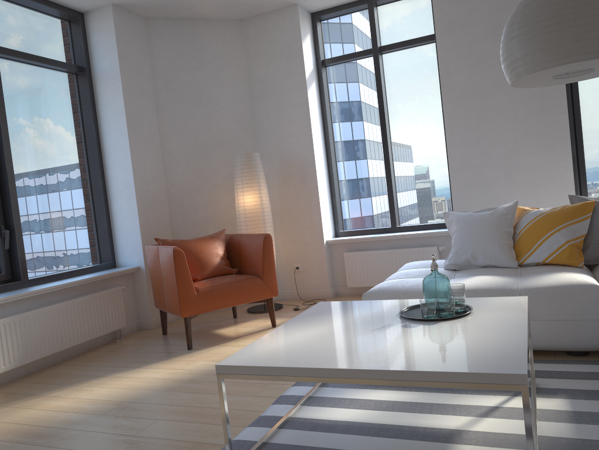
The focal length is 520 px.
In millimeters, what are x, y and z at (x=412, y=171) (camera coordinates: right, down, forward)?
(1167, -546, 5347)

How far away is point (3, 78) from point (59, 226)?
50.2 inches

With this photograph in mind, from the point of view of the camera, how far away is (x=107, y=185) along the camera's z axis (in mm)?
4907

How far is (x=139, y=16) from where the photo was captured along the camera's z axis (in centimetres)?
504

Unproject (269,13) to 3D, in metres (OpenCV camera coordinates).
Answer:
(-0.31, -2.17, 5.34)

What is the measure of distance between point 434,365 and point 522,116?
3.45 metres

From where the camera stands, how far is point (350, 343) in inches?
81.0

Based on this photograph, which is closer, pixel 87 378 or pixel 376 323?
pixel 376 323

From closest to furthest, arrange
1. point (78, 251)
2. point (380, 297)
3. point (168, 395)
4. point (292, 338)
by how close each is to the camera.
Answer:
point (292, 338), point (168, 395), point (380, 297), point (78, 251)

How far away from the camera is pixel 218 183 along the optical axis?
17.6ft

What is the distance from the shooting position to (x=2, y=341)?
139 inches

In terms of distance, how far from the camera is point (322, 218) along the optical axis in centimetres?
530

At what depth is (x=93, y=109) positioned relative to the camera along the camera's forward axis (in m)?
4.86

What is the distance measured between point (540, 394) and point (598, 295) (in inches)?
27.6

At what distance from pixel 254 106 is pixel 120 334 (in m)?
2.64

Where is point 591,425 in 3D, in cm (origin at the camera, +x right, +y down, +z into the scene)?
(116, 79, 206)

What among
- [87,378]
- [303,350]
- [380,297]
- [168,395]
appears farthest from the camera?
[87,378]

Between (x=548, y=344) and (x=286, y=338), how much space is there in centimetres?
156

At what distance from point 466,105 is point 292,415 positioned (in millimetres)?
3305

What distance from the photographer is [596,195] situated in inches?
185

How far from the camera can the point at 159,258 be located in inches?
164

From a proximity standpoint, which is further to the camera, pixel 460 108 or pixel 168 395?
pixel 460 108

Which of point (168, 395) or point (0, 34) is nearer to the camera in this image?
point (168, 395)
